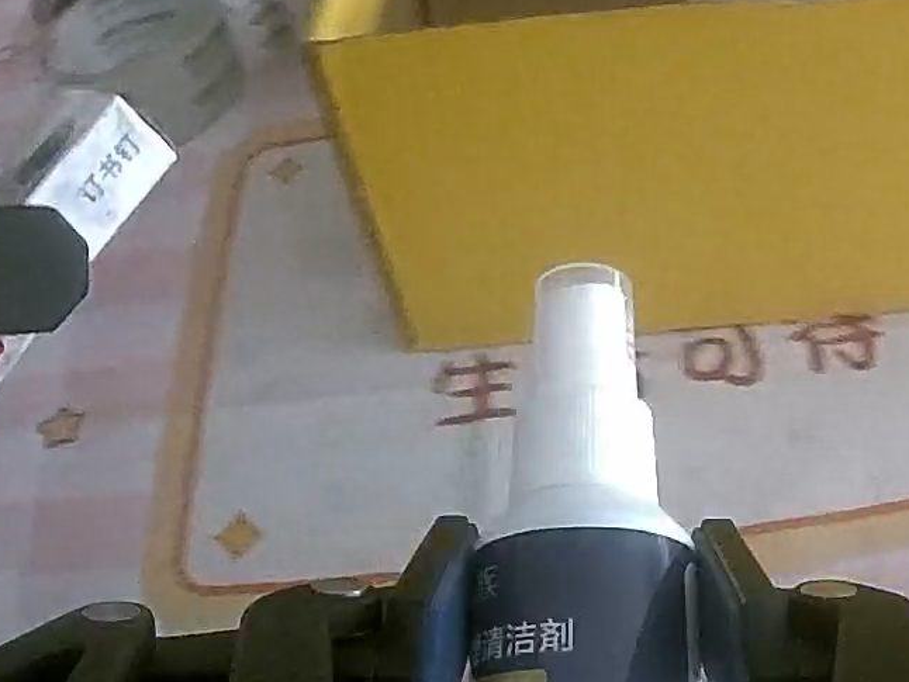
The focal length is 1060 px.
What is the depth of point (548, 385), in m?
0.149
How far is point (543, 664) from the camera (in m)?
0.114
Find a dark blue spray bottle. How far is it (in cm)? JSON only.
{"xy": [581, 625], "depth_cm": 11.6}
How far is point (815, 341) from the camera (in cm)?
31.6
